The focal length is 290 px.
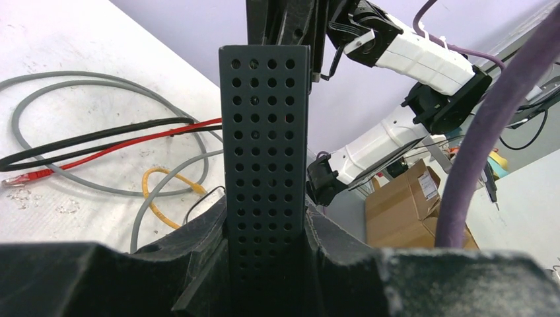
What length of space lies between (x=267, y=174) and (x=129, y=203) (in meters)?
0.387

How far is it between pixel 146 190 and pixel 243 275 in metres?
0.419

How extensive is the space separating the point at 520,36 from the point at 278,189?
103.0cm

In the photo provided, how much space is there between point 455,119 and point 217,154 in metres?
0.458

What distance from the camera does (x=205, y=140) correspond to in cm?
61.2

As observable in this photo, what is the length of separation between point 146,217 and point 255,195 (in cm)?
37.8

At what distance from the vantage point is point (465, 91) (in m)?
0.450

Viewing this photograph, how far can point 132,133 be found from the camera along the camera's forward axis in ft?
1.597

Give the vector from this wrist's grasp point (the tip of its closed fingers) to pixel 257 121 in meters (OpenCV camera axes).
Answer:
(-0.001, -0.029, -0.062)

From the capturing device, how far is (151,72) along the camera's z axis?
0.617m

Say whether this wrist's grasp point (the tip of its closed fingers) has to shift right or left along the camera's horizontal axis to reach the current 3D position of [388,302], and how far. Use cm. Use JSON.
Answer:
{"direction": "right", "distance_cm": 1.7}

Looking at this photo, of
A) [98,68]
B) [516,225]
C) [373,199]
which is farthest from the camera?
[516,225]

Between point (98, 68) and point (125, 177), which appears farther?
point (98, 68)

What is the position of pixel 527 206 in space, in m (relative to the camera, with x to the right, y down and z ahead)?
(1.887, 0.336, 2.139)

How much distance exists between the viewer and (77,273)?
32mm

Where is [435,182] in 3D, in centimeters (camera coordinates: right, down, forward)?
(45.8, 6.0, 82.7)

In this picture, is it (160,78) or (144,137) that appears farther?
(160,78)

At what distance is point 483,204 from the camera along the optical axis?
2.400 m

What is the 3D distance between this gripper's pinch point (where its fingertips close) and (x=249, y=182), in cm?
5.8

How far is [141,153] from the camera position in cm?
47.5

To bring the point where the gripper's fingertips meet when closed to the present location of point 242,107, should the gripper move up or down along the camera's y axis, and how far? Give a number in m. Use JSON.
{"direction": "up", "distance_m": 0.033}

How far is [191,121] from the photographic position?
0.612 metres

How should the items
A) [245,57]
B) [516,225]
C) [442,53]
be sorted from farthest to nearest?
[516,225] → [442,53] → [245,57]

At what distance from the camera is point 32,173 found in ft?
1.120

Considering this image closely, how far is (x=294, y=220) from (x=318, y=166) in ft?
1.799

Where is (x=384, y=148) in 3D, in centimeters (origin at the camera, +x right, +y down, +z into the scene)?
(20.8, -2.6, 56.0)
